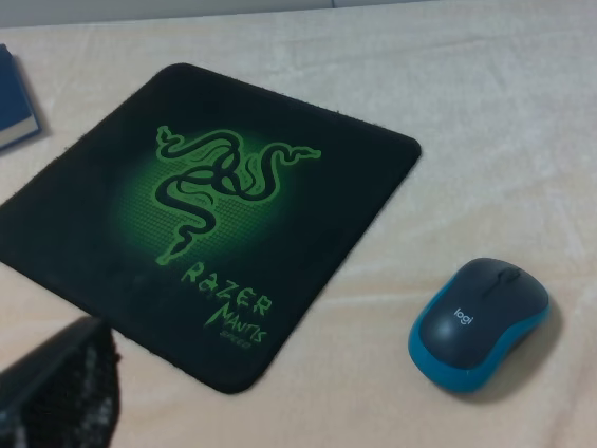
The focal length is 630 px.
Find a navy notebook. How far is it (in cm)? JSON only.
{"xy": [19, 125], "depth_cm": 59.3}
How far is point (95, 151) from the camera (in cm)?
56.5
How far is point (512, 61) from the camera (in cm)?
58.6
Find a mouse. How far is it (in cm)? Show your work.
Location: (491, 304)
Endpoints: (426, 375), (523, 271)
Apparent span = √((523 − 426)² + (375 − 271)²) = 142 px
Physical span ≈ 9.0 cm
Depth = focal length × physical span / apparent span = 630 × 9.0 / 142 = 39.9 cm
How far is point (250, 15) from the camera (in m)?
0.695
